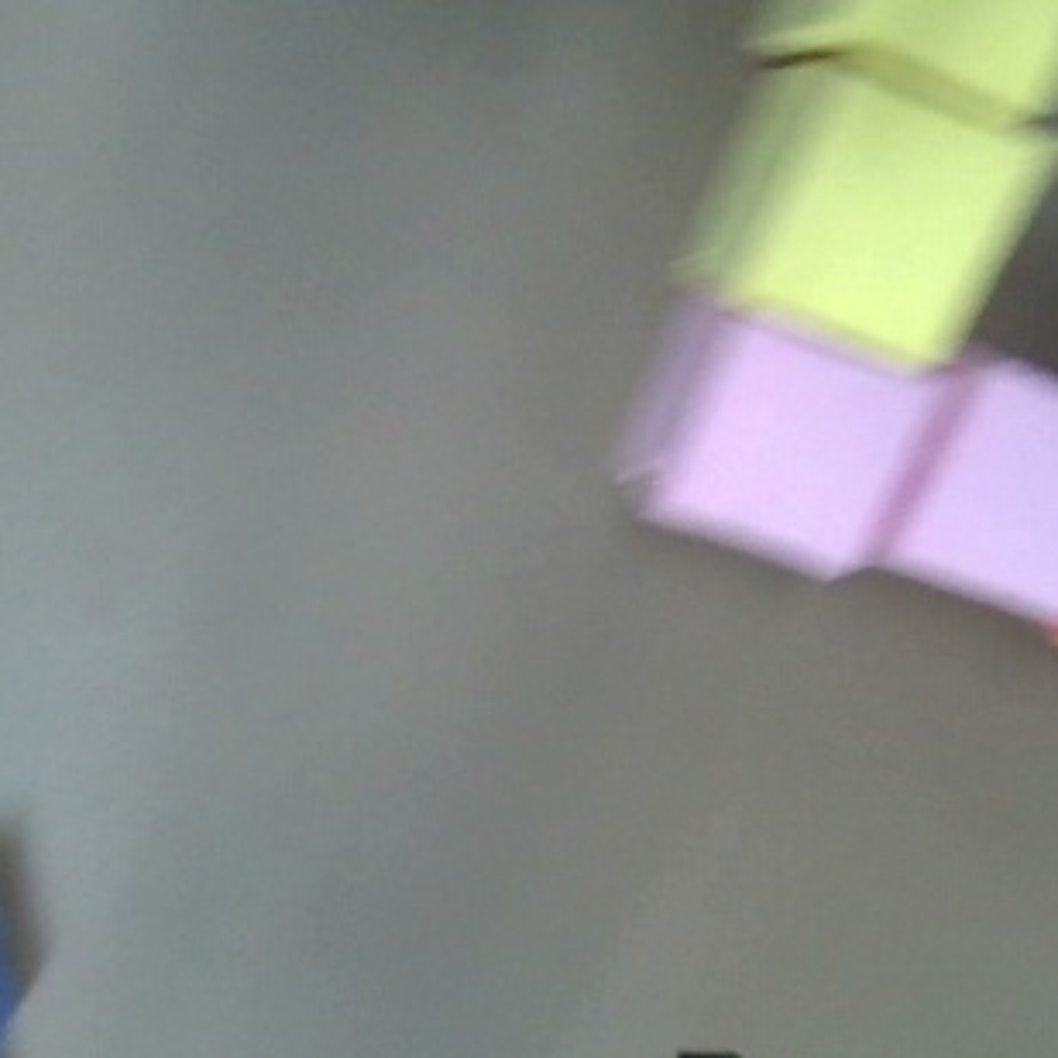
In pixel coordinates where y counts downward from the top row, which of the yellow block at pixel <863, 211> or the purple cube at pixel <1032, 499> has the larger y value?

the purple cube

Does moving the yellow block at pixel <863, 211> rightward, as the camera sees it, eat into the gap between it and the purple cube at pixel <1032, 499>?

yes

If this photo were printed on thin paper and held up to a light, would the yellow block at pixel <863, 211> look to the right or left of the purple cube at pixel <1032, 499> when seen from the front?

left

